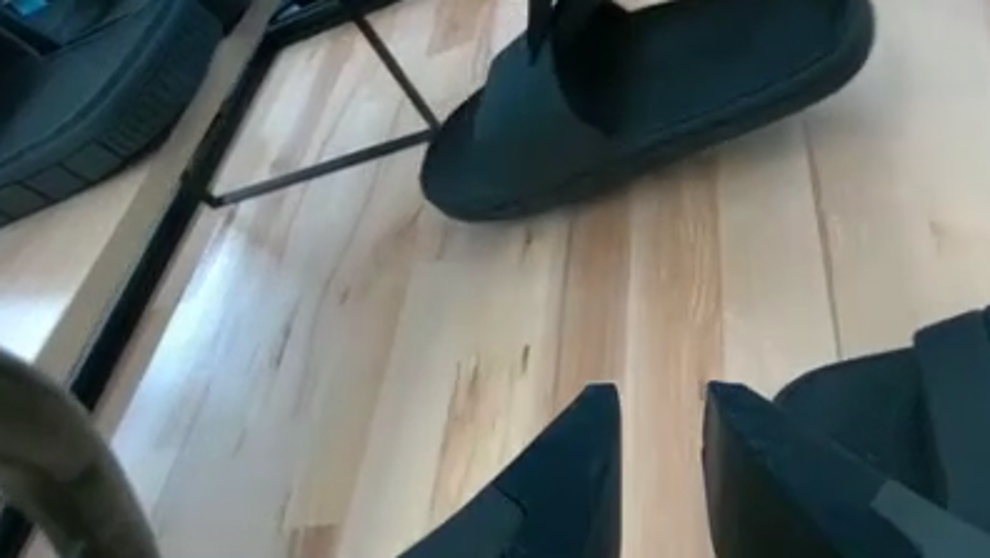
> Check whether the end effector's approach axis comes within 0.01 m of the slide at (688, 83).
no
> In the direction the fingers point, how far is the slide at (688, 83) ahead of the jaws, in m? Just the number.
0.271
